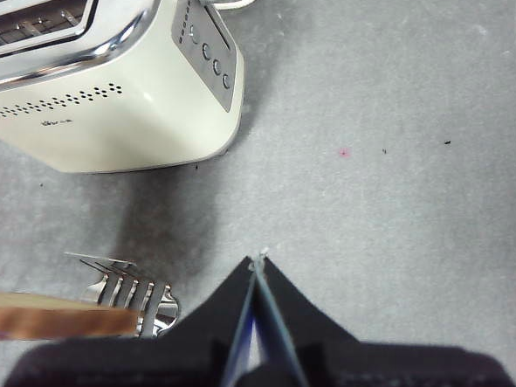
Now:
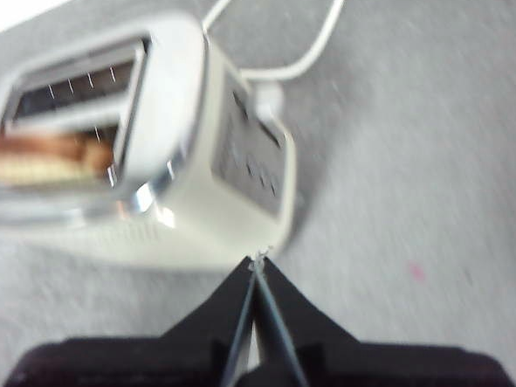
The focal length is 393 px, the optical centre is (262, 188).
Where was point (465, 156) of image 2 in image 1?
[386, 67]
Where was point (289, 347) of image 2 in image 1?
on the gripper
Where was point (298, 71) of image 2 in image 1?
[247, 1]
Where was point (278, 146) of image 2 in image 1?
[229, 49]
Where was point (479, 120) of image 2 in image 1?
[398, 39]
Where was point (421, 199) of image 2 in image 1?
[350, 102]
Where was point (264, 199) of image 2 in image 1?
[217, 88]
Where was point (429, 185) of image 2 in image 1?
[356, 91]
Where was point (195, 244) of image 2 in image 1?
[154, 115]
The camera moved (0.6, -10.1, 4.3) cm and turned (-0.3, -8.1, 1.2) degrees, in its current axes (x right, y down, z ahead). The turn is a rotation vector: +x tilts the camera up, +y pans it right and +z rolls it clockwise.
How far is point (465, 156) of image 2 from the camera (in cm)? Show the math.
In image 1: (386, 67)
Lens distortion: small
With the camera's turn undone = (386, 67) rotated by (0.3, 8.1, -1.2) degrees = (448, 54)
Parallax in y = 54 - 156 = -102 px
Pixels from centre = 54 - 188 = -134 px
Depth = (focal length × move down - pixels from centre × move ahead) / parallax = (393 × (-10.1) - (-134) × 4.3) / (-102) = (-3969.3 - (-576.2)) / (-102) = -3393.1 / (-102) = 33.3 cm
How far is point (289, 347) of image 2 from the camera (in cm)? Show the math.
In image 1: it moves with the camera, so can't triangulate
Depth by eye ≈ 7.9 cm
